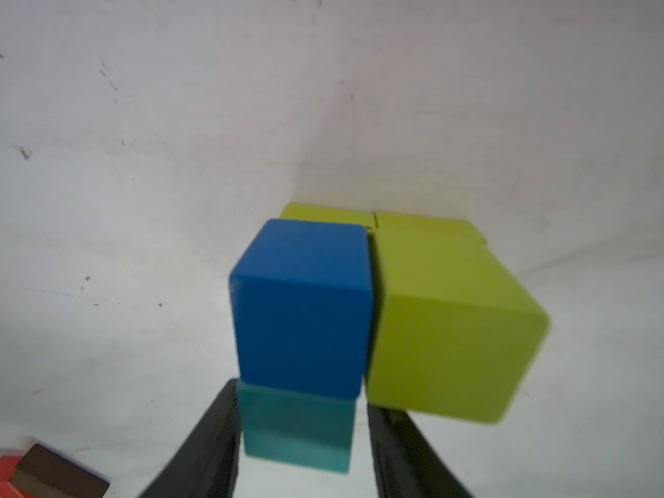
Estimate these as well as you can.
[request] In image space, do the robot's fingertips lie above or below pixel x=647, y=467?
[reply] Above
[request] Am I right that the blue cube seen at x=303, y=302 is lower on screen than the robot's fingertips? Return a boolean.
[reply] False
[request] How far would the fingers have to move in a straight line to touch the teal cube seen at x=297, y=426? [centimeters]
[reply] 2 cm
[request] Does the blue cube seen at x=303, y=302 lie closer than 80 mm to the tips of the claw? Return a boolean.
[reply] True
